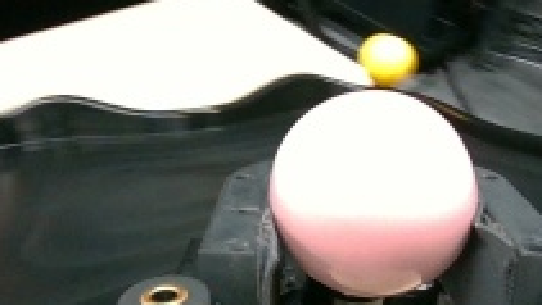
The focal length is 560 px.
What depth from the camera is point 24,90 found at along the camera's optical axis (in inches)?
20.72

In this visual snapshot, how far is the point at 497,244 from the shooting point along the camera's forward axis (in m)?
0.078

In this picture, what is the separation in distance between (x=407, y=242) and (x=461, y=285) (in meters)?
0.017

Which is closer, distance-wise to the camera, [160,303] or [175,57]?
[160,303]

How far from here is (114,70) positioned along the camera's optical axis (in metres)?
0.559

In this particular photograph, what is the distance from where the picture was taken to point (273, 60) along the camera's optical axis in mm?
592

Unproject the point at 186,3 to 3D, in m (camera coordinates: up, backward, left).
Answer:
(0.176, -0.679, 0.099)

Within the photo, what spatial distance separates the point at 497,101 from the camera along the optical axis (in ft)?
5.535

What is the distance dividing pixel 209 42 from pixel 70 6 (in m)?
0.889

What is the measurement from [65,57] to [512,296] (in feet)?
1.845

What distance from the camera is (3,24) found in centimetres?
126.0

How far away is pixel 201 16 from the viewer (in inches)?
25.83

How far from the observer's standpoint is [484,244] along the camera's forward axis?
0.267 ft

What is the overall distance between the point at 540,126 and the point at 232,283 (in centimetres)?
172.5

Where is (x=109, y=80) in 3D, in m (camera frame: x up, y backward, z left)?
(0.068, -0.545, 0.152)
